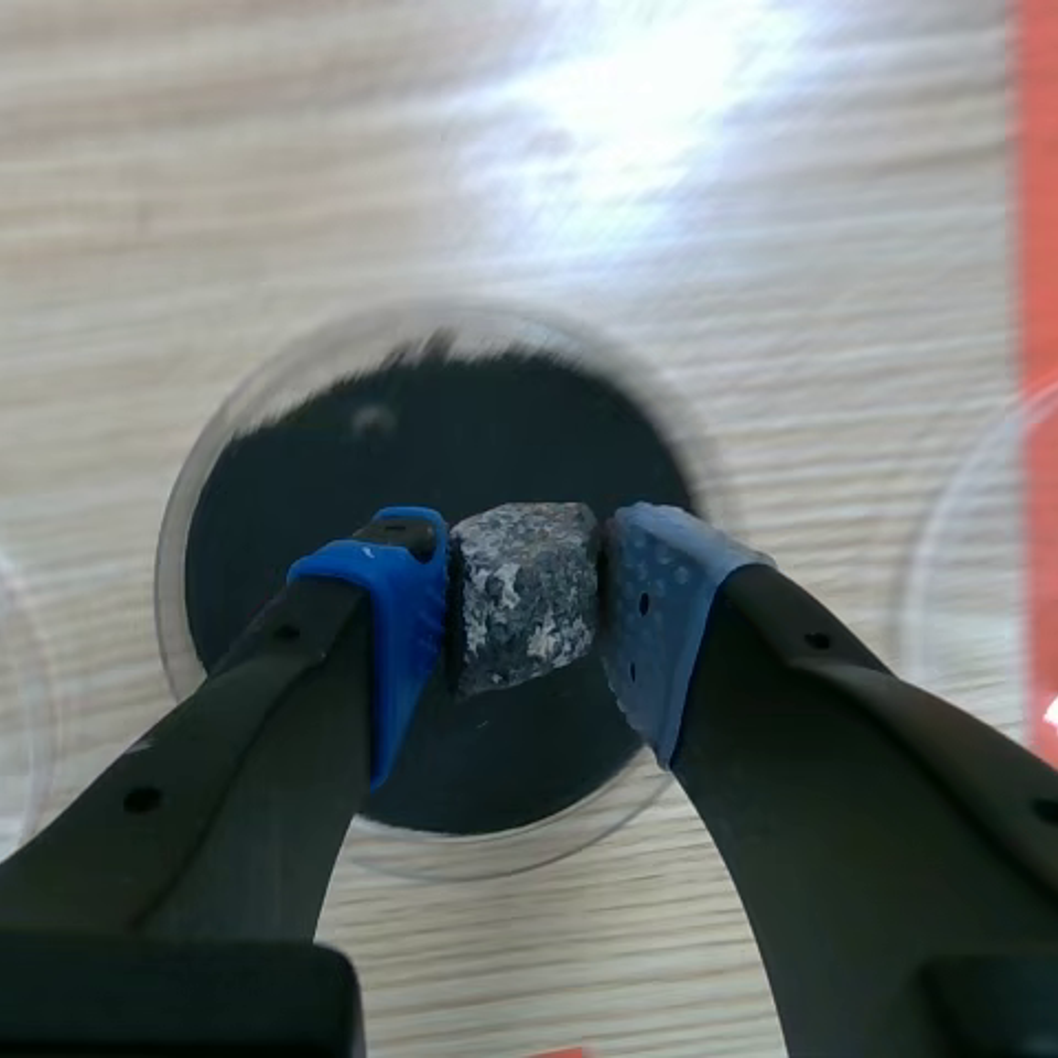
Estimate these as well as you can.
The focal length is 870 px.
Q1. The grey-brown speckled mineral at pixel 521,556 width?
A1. The breadth of the grey-brown speckled mineral at pixel 521,556 is about 1.0 inches.

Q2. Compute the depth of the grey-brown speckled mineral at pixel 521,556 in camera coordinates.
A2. Along the camera's viewing axis, the grey-brown speckled mineral at pixel 521,556 is 5.5 inches out.

